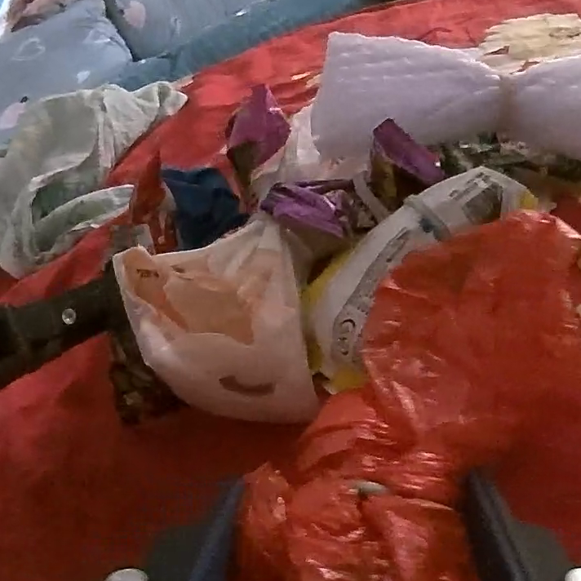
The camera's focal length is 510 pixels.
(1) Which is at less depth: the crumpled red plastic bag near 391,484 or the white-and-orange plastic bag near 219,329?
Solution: the crumpled red plastic bag
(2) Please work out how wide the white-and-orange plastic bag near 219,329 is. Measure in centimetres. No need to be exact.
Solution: 6 centimetres
